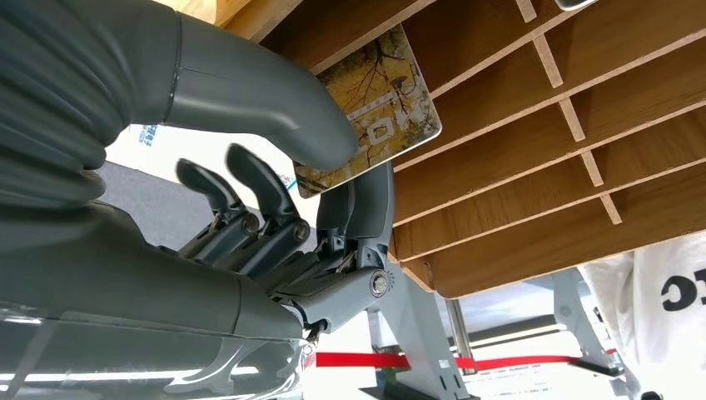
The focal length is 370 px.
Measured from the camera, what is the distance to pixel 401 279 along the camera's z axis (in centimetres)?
151.3

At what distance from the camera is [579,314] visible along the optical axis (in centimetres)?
308.0

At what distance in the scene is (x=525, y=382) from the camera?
682.0cm
